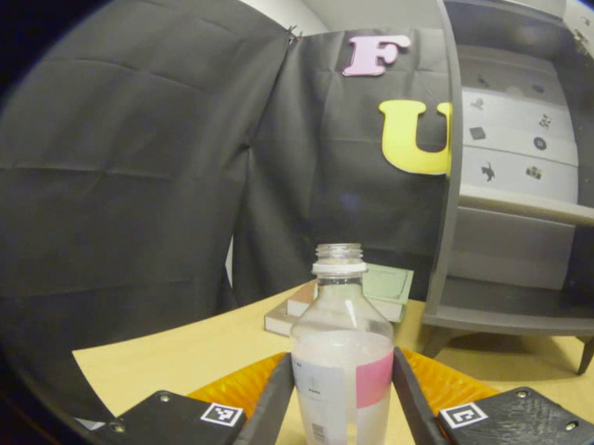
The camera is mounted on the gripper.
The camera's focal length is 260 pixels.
How far off is the surface at column 357, row 100 from whoever took this picture (metres)?
The surface at column 357, row 100 has a depth from the camera of 0.874 m.
In three-dimensional space, how far apart are the surface at column 459, row 257 and the surface at column 357, row 100 (metres)?
The direct distance between the surface at column 459, row 257 and the surface at column 357, row 100 works out to 0.770 m.
Estimate the camera's range to the surface at column 143, row 246. Report lengths in metres.
The distance between the lens and the surface at column 143, row 246 is 0.751 m.
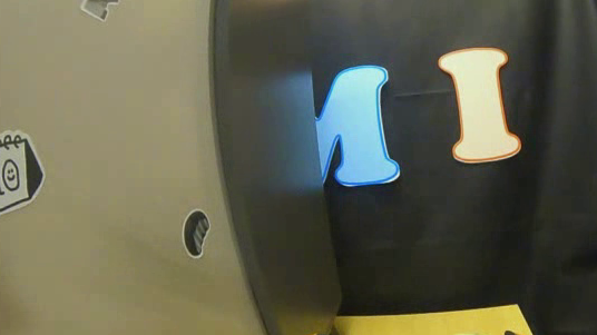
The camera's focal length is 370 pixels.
How far off is the surface at column 227, row 99 from whoever took this picture (metres)?
The surface at column 227, row 99 has a depth from the camera of 0.342 m.
In three-dimensional space, how far apart are the surface at column 317, row 117 and the surface at column 227, row 99 (metres)?
The direct distance between the surface at column 317, row 117 and the surface at column 227, row 99 works out to 0.458 m.
Estimate the camera's range to the surface at column 317, row 117. Report lengths in metres.
The distance between the lens and the surface at column 317, row 117 is 0.783 m.
